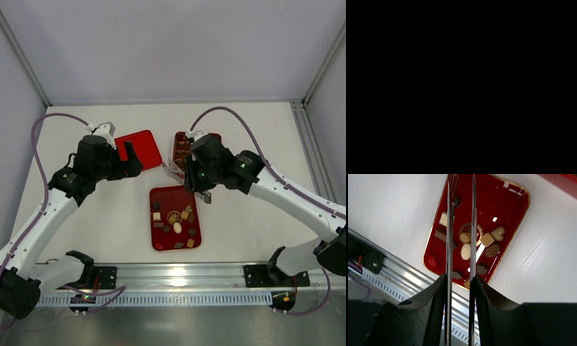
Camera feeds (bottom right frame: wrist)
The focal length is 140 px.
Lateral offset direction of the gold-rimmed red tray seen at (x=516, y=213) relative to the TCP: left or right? right
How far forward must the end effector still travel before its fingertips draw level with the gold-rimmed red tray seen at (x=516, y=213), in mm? 164
